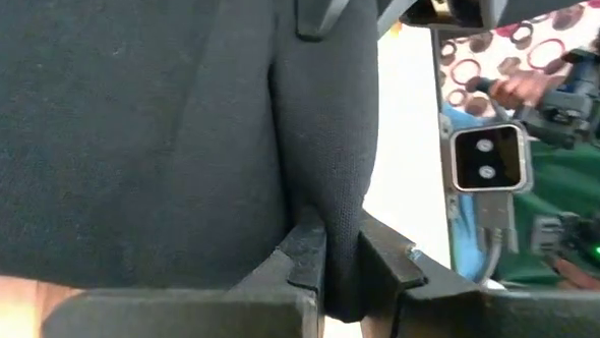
Q1. Which is nearest the camera out of the napkin near (338, 222) and the spot at pixel (428, 164)?
A1. the napkin near (338, 222)

Q2. What is the depth value of the spot at pixel (374, 127)?
A2. 10.5 centimeters

Q3. How far is the spot at pixel (362, 169) located from the napkin near (338, 222)?
A3. 1.8 centimeters

Q4. Give me the direct distance from the spot at pixel (374, 127) to the spot at pixel (46, 24).
A4. 8.9 centimeters

